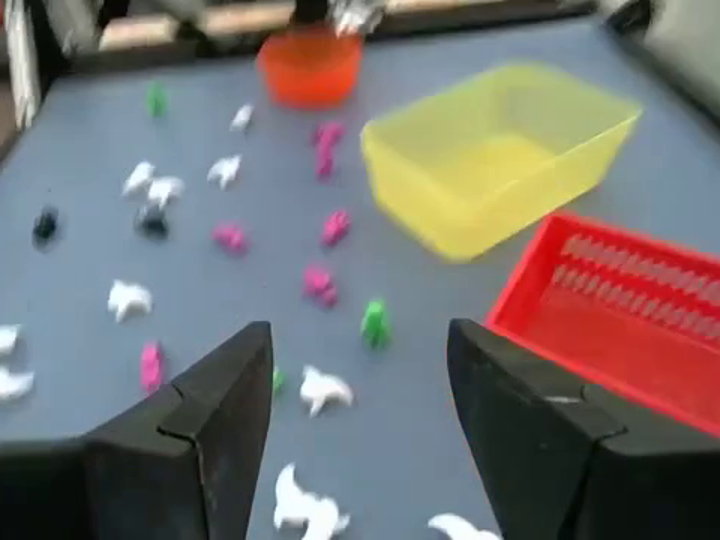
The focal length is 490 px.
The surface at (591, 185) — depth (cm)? 42.5
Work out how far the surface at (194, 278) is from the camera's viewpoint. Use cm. 37.6
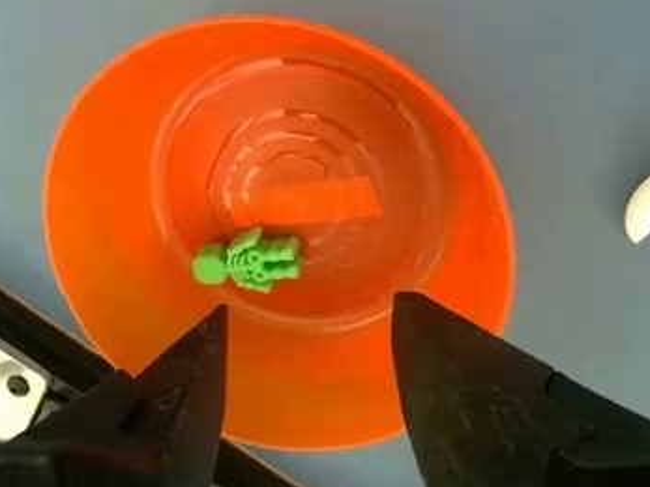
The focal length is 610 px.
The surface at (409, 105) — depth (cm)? 16.5
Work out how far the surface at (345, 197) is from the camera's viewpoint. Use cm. 18.4
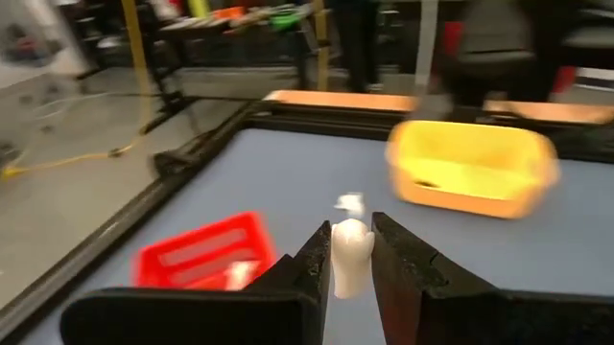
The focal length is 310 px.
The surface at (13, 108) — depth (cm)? 324.8
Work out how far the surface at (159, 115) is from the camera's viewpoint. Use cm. 273.8
